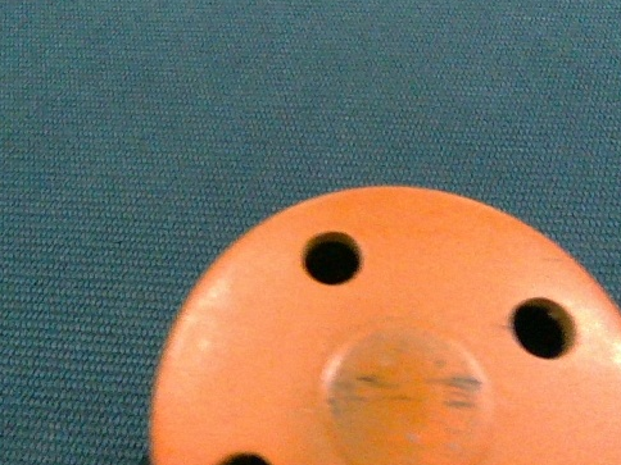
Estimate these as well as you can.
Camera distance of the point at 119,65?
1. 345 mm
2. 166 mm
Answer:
2
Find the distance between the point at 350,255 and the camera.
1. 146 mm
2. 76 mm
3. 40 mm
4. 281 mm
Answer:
2
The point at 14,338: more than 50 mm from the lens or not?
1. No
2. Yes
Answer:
2
